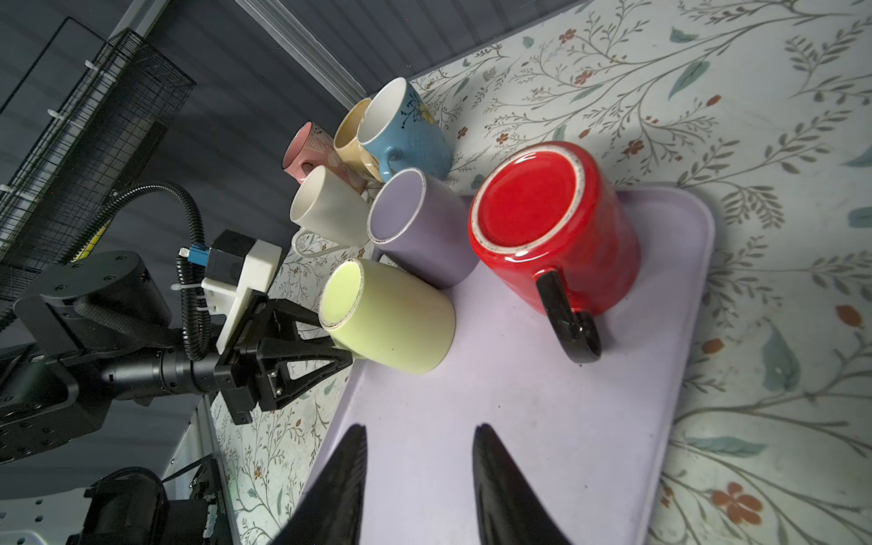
Query: Which horizontal direction in the frame leads the lilac tray at (582, 423) to the speckled blue ceramic mug at (401, 135)?
(A) right
(B) left
Result: (B)
Query: Keeping the white mug at (328, 209) where it is, which way must the lilac tray at (582, 423) be moved to reach it, right or left?
(A) right
(B) left
Result: (B)
Query: Pretend the robot grabs the white mug at (328, 209) and brings it to the red mug at (552, 235). Does the gripper carry it left or right in the frame?
(A) left
(B) right
Result: (B)
Query: What depth direction, closer to the camera or farther from it, takes the speckled blue ceramic mug at (401, 135) to the red mug at (552, 235)?
(A) closer
(B) farther
Result: (A)
Query: Which vertical direction in the frame gets the lilac tray at (582, 423) over to the red mug at (552, 235)?
(A) down
(B) up
Result: (B)
Query: From where the camera sits, is the lilac tray at (582, 423) closer or farther than the speckled blue ceramic mug at (401, 135)?
(A) closer
(B) farther
Result: (A)
Query: For the white mug at (328, 209) to reach the lilac tray at (582, 423), which vertical direction in the image does it need to move?
(A) down
(B) up
Result: (A)
Query: If the robot picked up the lilac tray at (582, 423) and carried it to the white mug at (328, 209), would that object end up farther from the camera or closer to it than where it started?
(A) farther
(B) closer
Result: (A)
